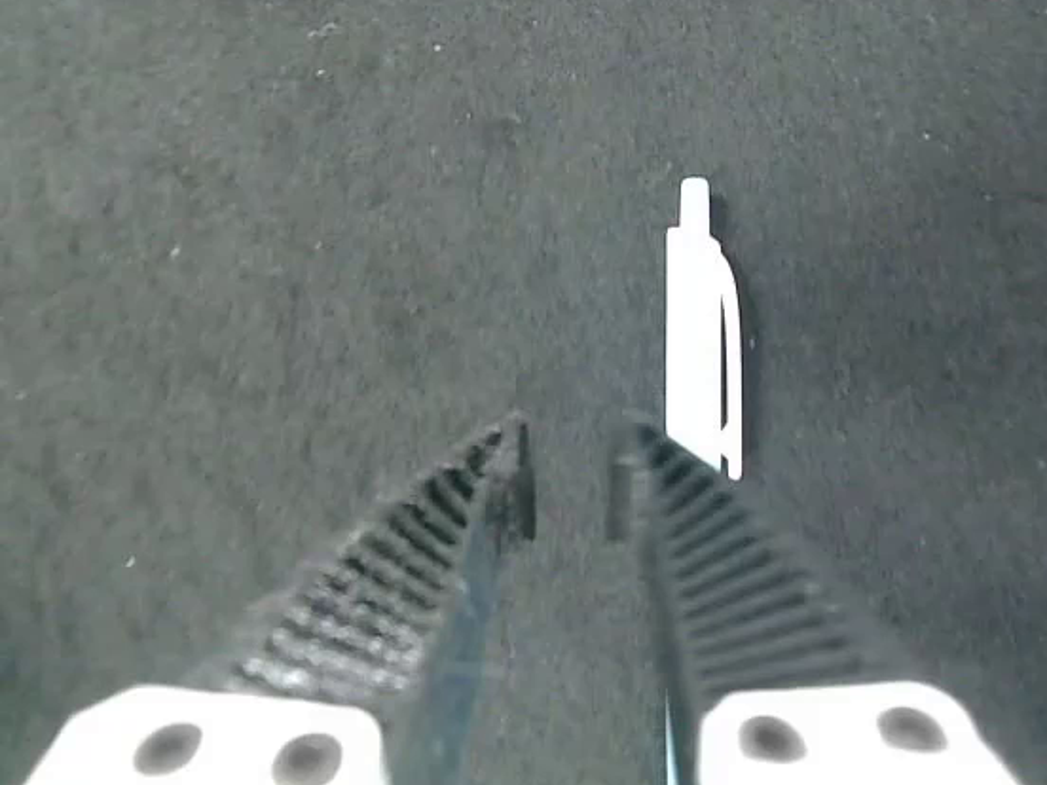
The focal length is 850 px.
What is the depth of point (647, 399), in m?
0.181
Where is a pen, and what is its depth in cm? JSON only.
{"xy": [700, 330], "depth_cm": 17.7}
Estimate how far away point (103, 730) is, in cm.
7.4
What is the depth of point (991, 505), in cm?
17.4
